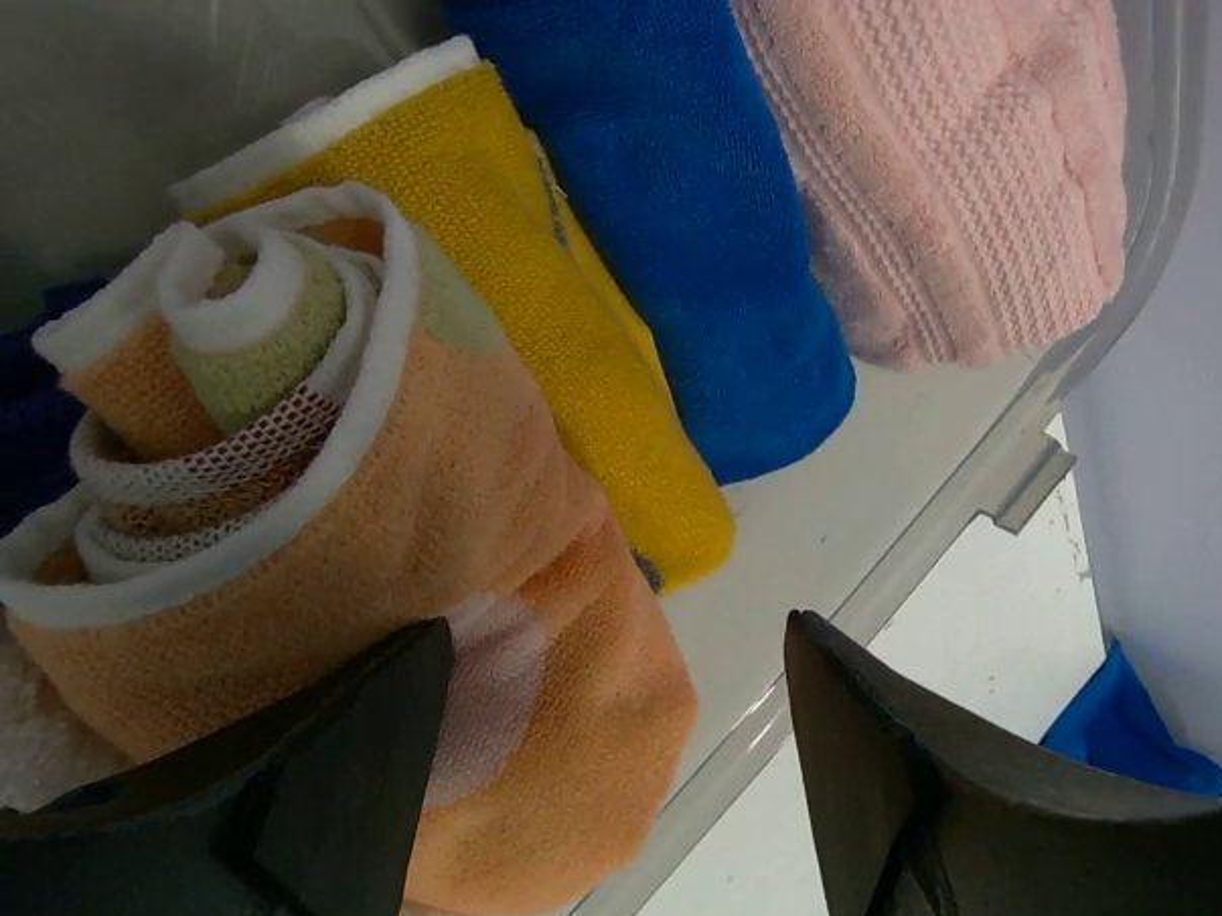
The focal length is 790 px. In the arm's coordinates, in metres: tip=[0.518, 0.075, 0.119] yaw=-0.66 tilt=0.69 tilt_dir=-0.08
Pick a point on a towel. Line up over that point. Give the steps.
Towel: at (953, 126)
Where the gripper would land: (613, 618)
Offset right in the picture ≈ 0.102 m
Offset up in the picture ≈ 0.083 m
Picture right, in the arm's axes = (cos(yaw), sin(yaw)) = (cos(-0.66), sin(-0.66)) = (0.790, -0.613)
Picture up, in the arm's axes = (-sin(yaw), cos(yaw)) = (0.613, 0.790)
Move = offset right × picture right + offset up × picture up = 0.102 × (0.790, -0.613) + 0.083 × (0.613, 0.790) = (0.131, 0.003) m
New position = tip + move = (0.518, 0.075) + (0.131, 0.003) = (0.649, 0.078) m
Length of the move = √(0.131² + 0.003²) = 0.131 m
Lined up already (within 0.02 m)? 0.131 ≥ 0.02, so no
